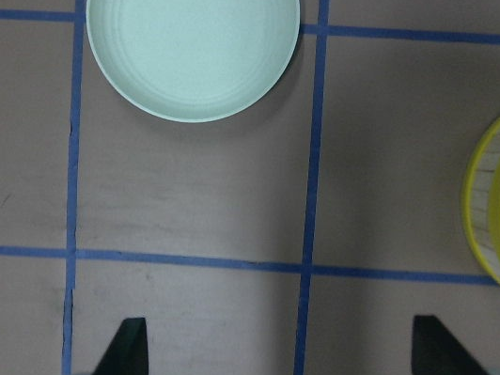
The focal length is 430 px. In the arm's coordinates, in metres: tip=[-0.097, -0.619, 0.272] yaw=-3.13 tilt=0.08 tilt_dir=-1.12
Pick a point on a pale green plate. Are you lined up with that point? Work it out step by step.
Pale green plate: at (194, 23)
Spot straight below the gripper: (265, 218)
Gap right in the picture ≈ -0.069 m
Gap up in the picture ≈ 0.196 m
Picture right, in the arm's axes = (cos(yaw), sin(yaw)) = (cos(-3.13), sin(-3.13)) = (-1.000, -0.012)
Picture up, in the arm's axes = (-sin(yaw), cos(yaw)) = (0.012, -1.000)
Move = gap right × picture right + gap up × picture up = -0.069 × (-1.000, -0.012) + 0.196 × (0.012, -1.000) = (0.071, -0.195) m
New position = tip + move = (-0.097, -0.619) + (0.071, -0.195) = (-0.026, -0.814) m
Length of the move = √(0.071² + (-0.195)²) = 0.208 m
Lined up (within 0.02 m)? 0.208 ≥ 0.02, so no
